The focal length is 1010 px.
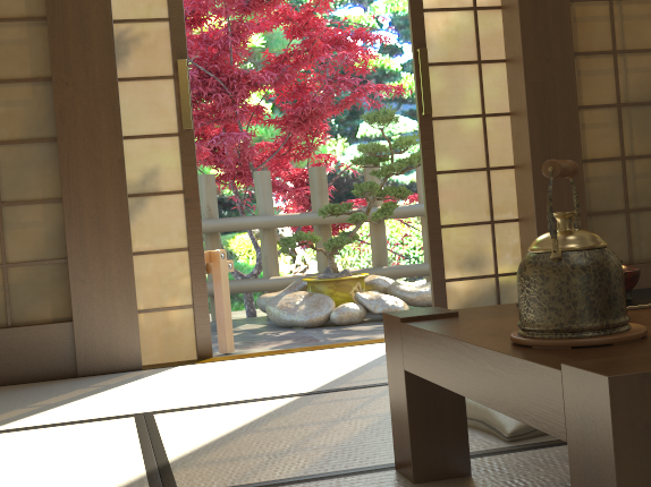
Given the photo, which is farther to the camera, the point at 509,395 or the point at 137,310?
the point at 137,310

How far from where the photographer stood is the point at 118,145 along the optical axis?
4.11 metres

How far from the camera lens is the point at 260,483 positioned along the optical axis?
7.27ft

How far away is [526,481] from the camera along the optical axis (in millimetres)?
2054

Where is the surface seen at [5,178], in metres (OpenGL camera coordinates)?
(-1.31, 0.27, -4.10)

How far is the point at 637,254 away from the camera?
4741mm

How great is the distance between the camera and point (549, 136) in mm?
4531

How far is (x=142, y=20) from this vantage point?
431 centimetres

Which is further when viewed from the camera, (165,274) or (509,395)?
(165,274)

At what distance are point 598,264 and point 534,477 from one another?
68 cm

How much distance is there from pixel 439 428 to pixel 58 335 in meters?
2.39

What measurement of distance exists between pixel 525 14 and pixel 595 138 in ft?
2.23

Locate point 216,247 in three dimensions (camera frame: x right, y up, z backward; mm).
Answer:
(-758, -27, -6975)

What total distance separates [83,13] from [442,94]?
5.39ft

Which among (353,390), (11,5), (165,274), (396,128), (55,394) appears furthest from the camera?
(396,128)

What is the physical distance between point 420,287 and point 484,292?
1.84 m

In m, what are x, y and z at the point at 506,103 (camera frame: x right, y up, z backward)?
(0.85, 0.66, -4.70)

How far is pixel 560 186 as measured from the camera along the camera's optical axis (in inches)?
179

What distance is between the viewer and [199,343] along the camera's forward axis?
14.4ft

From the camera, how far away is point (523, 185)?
15.1 ft

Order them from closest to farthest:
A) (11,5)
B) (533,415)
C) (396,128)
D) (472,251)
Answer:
(533,415) < (11,5) < (472,251) < (396,128)

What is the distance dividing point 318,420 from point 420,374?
89cm

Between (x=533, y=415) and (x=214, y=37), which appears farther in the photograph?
(x=214, y=37)
